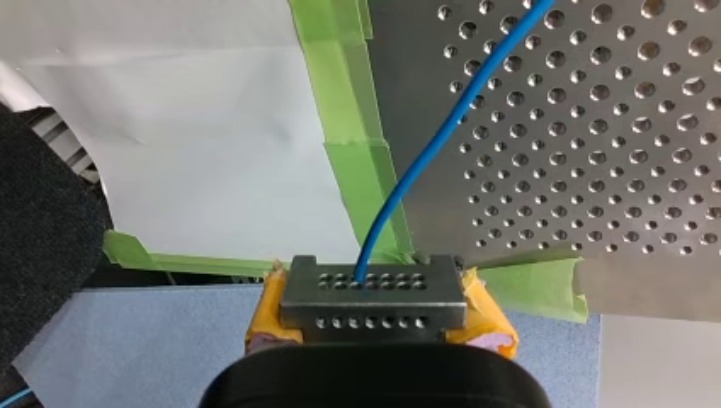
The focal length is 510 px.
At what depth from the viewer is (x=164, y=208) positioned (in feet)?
1.506

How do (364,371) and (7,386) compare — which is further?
(7,386)

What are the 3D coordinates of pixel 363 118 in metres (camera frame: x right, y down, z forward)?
(0.000, -0.061, 0.313)

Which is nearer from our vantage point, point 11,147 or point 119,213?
point 11,147

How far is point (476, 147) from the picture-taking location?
0.991 feet

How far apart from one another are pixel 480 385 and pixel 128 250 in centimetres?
51.1

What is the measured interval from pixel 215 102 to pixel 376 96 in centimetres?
11.9

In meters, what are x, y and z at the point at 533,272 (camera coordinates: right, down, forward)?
(0.117, 0.037, 0.353)

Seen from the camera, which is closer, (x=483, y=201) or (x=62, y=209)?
(x=483, y=201)

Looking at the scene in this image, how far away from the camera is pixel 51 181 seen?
1.498 ft

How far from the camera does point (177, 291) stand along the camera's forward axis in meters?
0.498

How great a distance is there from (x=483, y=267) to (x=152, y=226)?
30.8 cm

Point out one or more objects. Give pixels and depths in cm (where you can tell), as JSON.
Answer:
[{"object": "thin blue cable", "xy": [442, 128]}, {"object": "perforated steel desk", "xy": [597, 170], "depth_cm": 28.9}]

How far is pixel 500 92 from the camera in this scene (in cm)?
27.4

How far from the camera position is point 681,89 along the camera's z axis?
0.803 ft

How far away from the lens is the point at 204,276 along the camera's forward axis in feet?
1.693

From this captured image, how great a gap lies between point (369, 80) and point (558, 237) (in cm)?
15.9

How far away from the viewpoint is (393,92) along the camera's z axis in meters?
0.294
